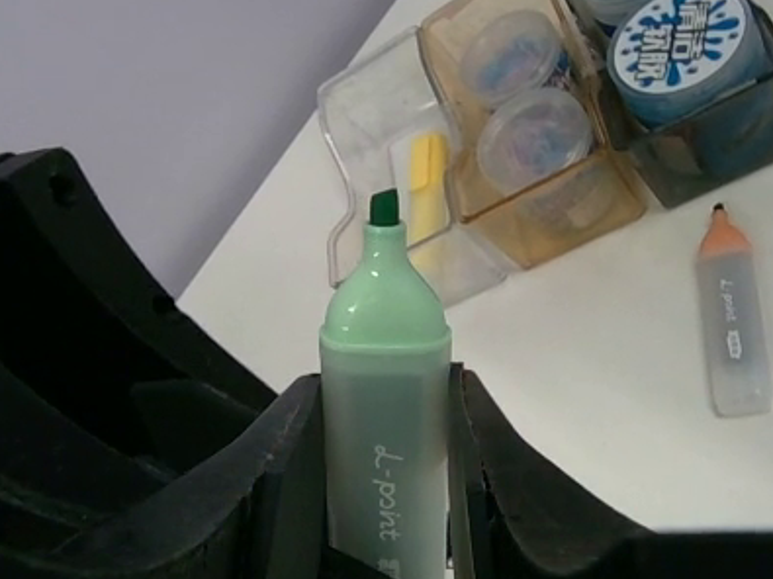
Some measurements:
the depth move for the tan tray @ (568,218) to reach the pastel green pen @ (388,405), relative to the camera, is closer
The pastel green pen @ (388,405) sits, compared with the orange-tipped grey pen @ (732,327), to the left in the photo.
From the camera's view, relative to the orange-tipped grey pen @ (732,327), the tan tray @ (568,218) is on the left.
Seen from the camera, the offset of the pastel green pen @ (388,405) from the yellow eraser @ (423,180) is 0 inches to the left, 3 inches down and 13 inches back.
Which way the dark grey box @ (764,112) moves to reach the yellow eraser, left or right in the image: left.
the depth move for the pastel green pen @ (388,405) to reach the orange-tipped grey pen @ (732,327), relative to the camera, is farther
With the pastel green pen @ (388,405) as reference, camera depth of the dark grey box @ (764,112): farther.
